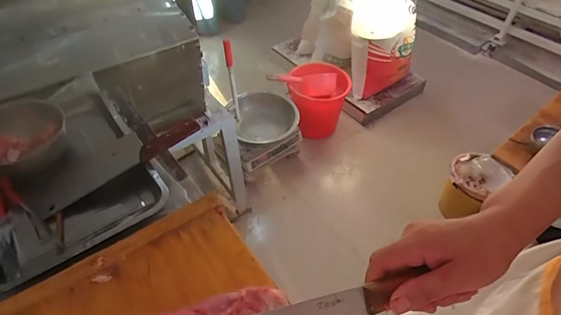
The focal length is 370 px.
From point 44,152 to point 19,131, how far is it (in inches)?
3.43

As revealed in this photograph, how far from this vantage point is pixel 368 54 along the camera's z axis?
209.3cm

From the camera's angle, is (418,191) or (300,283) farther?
(418,191)

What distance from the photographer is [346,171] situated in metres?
2.010

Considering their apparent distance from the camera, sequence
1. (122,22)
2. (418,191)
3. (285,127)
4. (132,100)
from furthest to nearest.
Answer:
(418,191) → (285,127) → (132,100) → (122,22)

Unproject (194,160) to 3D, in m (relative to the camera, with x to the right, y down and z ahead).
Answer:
(-0.444, 0.015, 1.891)

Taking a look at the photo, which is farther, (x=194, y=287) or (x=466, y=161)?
(x=466, y=161)

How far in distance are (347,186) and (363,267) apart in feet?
1.778

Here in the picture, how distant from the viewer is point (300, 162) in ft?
6.409

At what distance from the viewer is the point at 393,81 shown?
91.36 inches

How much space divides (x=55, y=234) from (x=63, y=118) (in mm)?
246

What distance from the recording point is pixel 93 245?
1.831 feet

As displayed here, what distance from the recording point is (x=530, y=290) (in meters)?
0.388

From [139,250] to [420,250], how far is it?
397 mm

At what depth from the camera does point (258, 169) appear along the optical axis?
70.48 inches

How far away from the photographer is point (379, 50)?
208.8 cm

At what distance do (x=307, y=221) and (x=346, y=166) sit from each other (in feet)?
1.295

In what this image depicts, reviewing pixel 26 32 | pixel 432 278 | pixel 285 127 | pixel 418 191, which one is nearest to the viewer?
pixel 432 278

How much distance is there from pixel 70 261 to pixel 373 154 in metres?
1.823

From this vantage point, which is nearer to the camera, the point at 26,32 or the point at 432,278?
the point at 432,278

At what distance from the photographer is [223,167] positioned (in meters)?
1.829

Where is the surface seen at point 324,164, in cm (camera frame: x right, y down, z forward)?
(24.1, 3.6, 200.1)

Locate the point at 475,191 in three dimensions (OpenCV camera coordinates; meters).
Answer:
(0.830, 0.146, 1.565)
